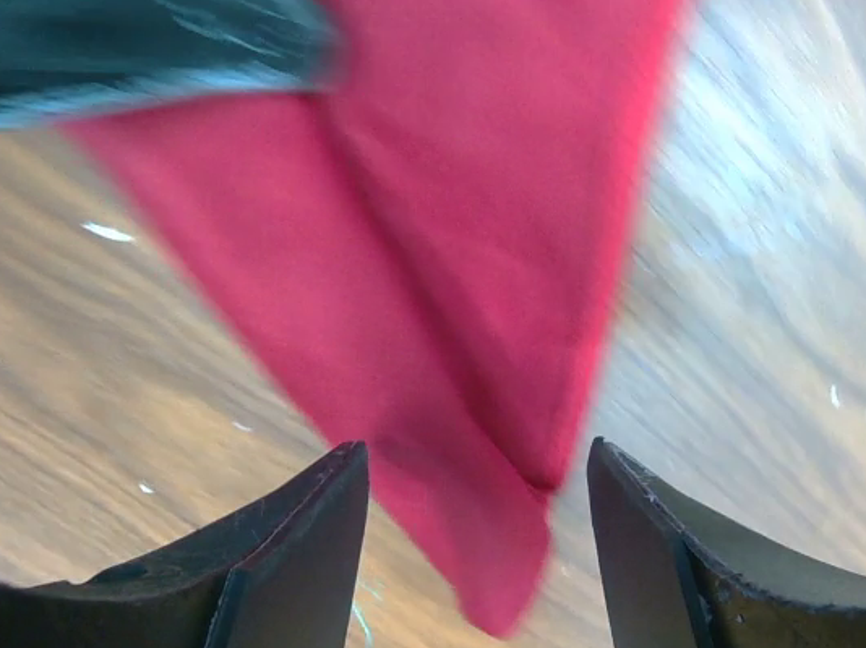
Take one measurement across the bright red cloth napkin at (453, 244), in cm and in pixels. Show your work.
Real size ≈ 13.4 cm
Edge pixels: (282, 385), (664, 72)
Size in pixels = sqrt((664 - 282)^2 + (385 - 72)^2) = 494 px
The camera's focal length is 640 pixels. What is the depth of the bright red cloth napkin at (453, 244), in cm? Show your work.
Depth = focal length * real size / size in pixels = 640 * 13.4 / 494 = 17.4 cm
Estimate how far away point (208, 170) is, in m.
0.164
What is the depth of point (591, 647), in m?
0.234
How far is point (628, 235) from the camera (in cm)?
16.4
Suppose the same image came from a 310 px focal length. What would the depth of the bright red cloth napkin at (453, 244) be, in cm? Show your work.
Depth = focal length * real size / size in pixels = 310 * 13.4 / 494 = 8.4 cm
